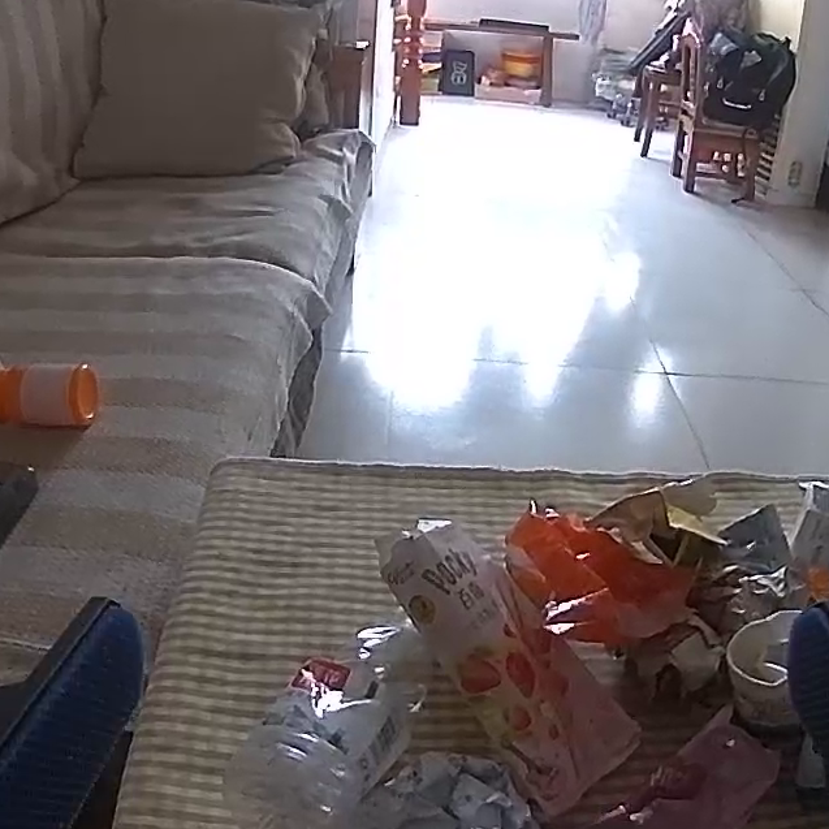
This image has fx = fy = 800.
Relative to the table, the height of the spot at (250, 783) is 3.1 cm.
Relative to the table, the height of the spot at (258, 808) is 1.9 cm.
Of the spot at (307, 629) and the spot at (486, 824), the spot at (486, 824) is higher.
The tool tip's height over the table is 26.6 cm.
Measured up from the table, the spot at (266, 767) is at 4.4 cm.
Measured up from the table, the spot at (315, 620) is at 0.0 cm.
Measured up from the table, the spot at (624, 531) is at 9.1 cm.
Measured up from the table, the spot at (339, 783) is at 4.3 cm.
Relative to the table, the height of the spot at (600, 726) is 2.1 cm.
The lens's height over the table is 36.0 cm.
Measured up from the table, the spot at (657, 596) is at 6.2 cm.
